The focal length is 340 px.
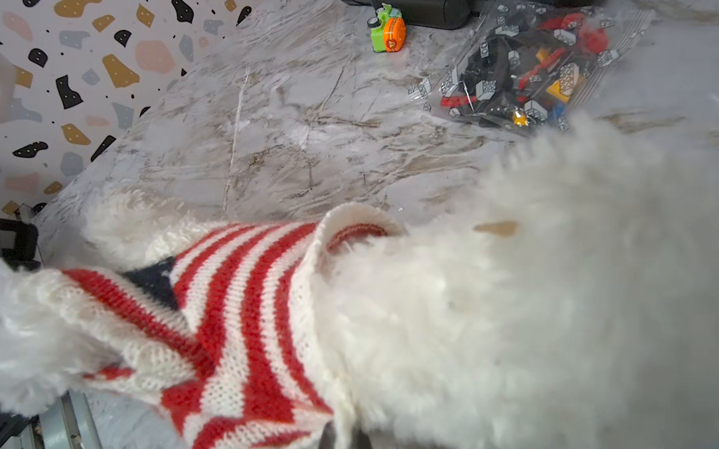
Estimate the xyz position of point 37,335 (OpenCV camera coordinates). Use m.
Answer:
(-0.109, 0.035, 0.109)

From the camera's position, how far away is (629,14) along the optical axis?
0.966 feet

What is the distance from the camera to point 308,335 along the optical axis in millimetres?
93

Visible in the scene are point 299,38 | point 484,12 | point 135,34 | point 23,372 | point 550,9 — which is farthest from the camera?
point 135,34

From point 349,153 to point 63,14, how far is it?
1.724 feet

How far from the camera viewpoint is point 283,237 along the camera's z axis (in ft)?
0.406

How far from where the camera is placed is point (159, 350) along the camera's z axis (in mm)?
112

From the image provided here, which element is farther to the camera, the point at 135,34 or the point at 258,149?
the point at 135,34

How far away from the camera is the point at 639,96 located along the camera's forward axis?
0.248m

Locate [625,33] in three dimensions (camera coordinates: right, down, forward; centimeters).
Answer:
(19.7, -13.2, 27.2)

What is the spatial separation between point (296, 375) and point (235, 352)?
2.5 centimetres

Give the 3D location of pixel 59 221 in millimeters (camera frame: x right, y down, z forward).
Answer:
(-417, -3, 458)

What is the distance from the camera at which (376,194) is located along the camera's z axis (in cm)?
28.1

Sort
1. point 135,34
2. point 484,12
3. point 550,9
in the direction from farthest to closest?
1. point 135,34
2. point 484,12
3. point 550,9

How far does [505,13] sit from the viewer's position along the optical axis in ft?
0.959

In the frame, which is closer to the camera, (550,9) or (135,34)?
(550,9)

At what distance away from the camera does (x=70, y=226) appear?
1.436 feet

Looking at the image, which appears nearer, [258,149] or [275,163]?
[275,163]

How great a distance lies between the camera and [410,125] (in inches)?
12.32

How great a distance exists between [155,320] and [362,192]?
0.636 ft

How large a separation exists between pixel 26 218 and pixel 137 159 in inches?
8.61

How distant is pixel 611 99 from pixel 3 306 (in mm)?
347

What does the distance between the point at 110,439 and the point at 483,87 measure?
1.205 ft
